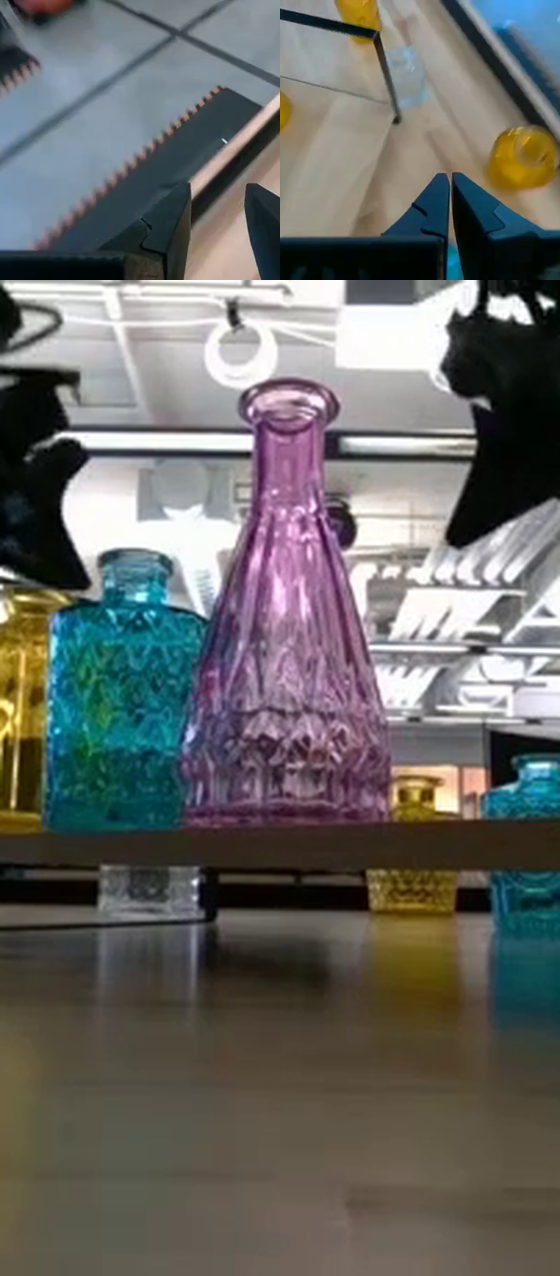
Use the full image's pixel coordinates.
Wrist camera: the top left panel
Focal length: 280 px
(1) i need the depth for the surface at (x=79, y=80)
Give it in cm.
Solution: The camera is 200.5 cm from the surface at (x=79, y=80).
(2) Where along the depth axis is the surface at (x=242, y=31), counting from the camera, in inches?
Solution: Close to 76.1 in.
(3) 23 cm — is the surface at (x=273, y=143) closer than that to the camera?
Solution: no
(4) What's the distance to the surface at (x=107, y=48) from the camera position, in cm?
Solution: Looks like 216.6 cm.
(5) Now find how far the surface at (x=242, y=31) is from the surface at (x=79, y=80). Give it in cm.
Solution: About 118.1 cm apart.
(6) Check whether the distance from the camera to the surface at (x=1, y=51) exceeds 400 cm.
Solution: no
